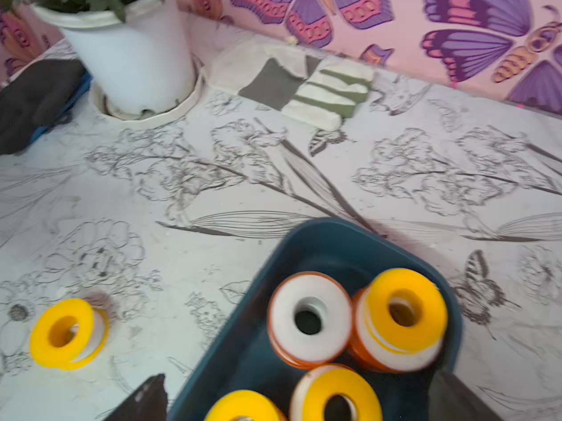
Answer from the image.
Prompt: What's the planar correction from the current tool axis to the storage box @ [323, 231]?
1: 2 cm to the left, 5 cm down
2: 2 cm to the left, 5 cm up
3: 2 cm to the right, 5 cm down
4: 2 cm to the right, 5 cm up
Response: 3

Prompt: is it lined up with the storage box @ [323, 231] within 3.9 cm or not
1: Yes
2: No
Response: 2

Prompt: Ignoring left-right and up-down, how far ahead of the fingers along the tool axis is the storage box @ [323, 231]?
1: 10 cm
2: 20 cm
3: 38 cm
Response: 2

